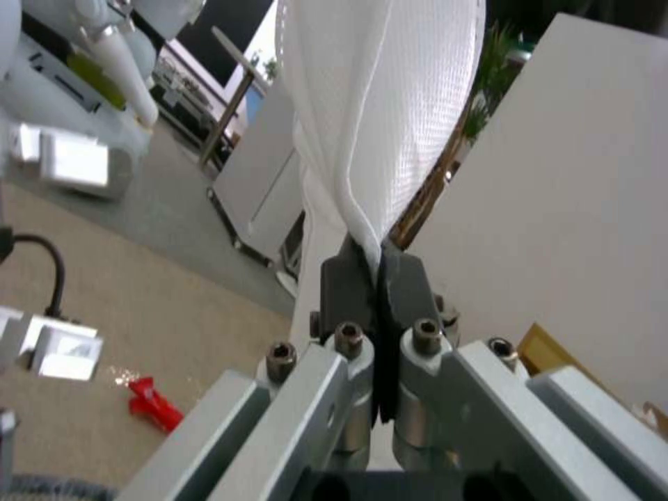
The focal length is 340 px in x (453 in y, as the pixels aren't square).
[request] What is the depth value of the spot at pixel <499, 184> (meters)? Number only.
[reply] 2.032
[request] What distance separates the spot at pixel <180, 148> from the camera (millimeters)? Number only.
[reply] 2582
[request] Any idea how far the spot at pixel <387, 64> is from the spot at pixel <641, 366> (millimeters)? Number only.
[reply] 1835
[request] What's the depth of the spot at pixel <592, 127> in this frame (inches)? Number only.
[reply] 69.8
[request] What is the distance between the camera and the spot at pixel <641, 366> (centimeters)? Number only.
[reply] 140.2
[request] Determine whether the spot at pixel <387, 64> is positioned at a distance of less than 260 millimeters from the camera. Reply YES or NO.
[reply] YES
